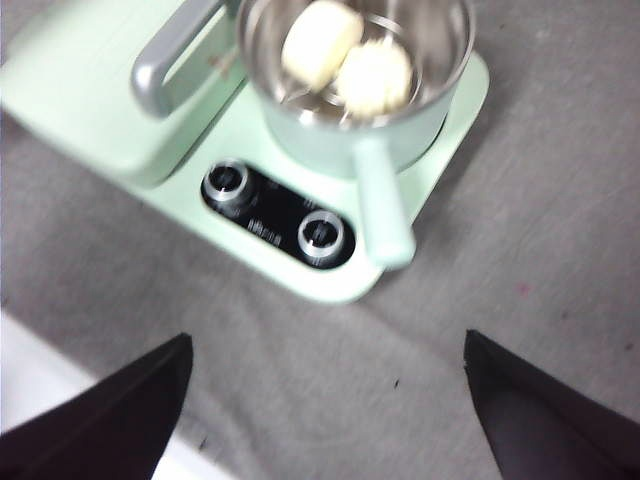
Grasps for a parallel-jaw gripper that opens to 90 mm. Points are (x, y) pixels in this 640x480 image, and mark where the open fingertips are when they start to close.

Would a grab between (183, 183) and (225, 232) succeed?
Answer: No

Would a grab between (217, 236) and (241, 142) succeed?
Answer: No

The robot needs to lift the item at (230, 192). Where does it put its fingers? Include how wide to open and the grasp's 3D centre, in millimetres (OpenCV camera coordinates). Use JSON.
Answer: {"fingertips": [[213, 145], [247, 233]], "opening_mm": 81, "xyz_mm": [-77, -40, 353]}

